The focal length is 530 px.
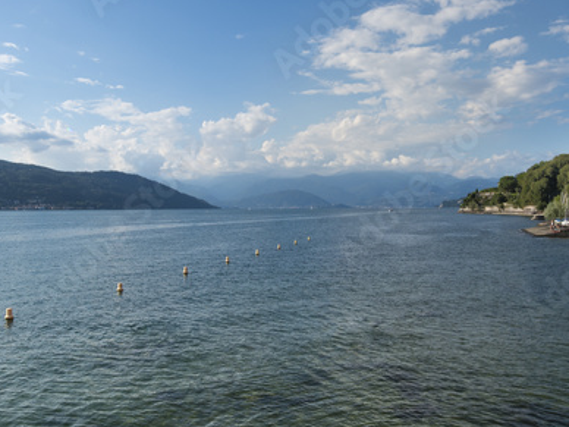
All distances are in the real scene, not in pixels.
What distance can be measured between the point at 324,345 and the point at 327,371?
4021 millimetres

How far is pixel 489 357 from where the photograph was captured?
22611 mm

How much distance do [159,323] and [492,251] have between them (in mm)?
56940

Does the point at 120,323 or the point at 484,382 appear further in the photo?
the point at 120,323

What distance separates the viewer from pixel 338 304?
3526cm

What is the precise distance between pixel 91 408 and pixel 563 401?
15.2m

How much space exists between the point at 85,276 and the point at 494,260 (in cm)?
4528

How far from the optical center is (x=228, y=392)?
18.2m

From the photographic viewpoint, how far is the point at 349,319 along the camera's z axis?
3052 cm

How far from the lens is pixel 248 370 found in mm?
20641

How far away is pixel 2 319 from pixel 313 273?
28821 millimetres

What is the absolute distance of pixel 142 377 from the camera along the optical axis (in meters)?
19.6

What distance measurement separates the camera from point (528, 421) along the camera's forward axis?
51.8 ft

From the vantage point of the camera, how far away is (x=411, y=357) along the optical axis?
2251 cm

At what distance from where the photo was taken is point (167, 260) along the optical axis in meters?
62.3

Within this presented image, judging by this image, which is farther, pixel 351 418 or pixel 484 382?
pixel 484 382

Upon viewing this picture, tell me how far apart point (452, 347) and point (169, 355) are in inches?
498

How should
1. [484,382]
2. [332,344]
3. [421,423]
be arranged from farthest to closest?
[332,344]
[484,382]
[421,423]

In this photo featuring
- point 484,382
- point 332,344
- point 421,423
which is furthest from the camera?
point 332,344

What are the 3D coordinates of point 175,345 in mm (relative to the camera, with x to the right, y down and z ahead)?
(-5205, 6305, 24369)

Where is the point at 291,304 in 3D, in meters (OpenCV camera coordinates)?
(0.28, 6.24, 35.13)

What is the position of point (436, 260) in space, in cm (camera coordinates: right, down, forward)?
(1756, 589, 6328)
